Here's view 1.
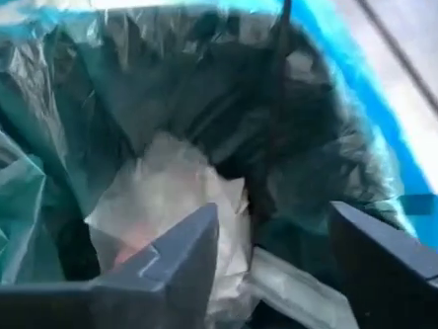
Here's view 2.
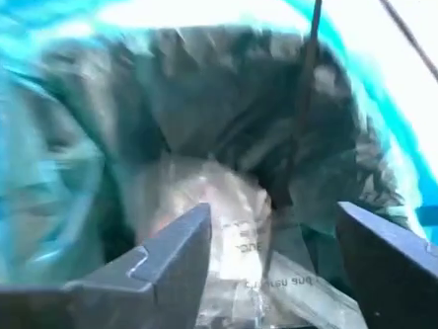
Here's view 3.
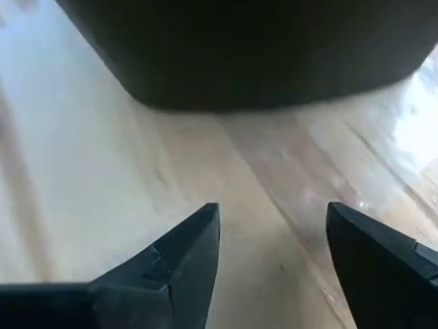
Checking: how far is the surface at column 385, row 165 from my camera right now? Around 11.8 cm.
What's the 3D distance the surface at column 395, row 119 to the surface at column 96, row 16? Approximately 11.5 cm.
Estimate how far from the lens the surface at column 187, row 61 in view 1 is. Looks like 18.4 cm.
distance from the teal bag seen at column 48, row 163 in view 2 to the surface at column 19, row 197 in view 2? Just about 1.9 cm.
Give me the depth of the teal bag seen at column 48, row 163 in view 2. The depth is 14.1 cm.
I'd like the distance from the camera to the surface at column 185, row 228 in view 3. The depth is 8.3 cm.
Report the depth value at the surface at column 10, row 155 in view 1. I'd say 11.9 cm.
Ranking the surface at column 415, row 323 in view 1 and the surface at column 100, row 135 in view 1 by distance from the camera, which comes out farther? The surface at column 100, row 135 in view 1 is further.
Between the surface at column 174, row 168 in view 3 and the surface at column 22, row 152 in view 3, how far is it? Around 6.7 cm, point to point.
